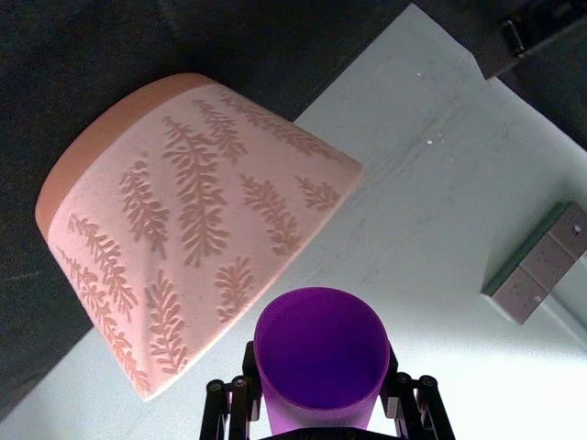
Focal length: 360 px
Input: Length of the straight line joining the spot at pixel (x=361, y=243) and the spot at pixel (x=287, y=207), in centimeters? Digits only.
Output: 63.8
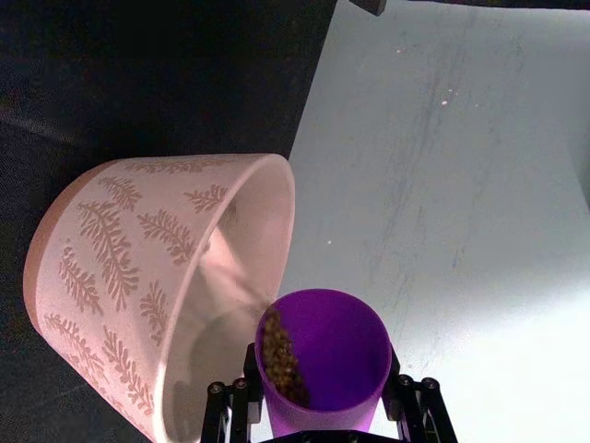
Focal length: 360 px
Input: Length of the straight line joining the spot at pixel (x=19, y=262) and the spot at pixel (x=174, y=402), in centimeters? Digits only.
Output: 9.2
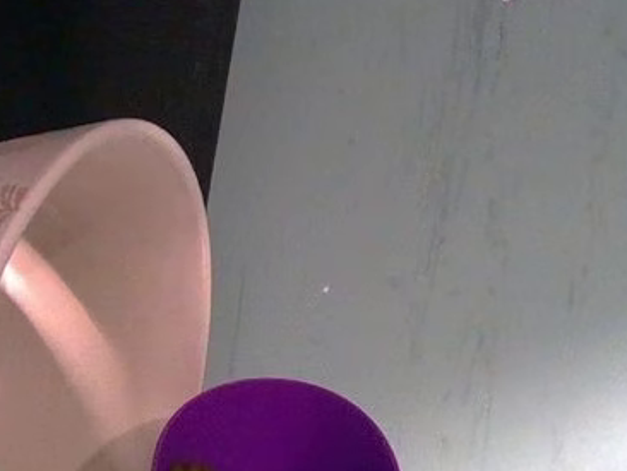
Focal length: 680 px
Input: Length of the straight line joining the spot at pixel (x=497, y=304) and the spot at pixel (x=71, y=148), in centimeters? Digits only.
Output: 61.0
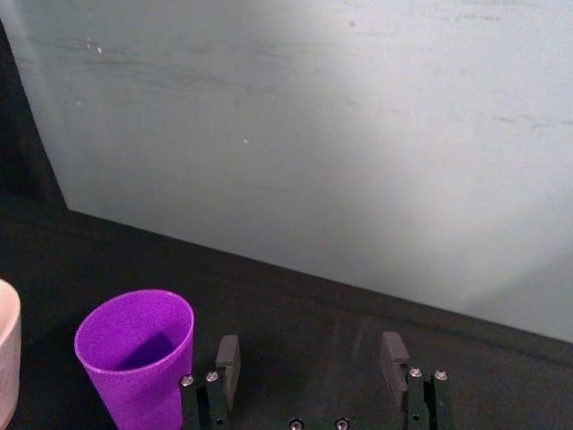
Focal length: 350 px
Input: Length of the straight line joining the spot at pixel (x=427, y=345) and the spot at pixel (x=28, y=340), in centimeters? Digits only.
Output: 34.5
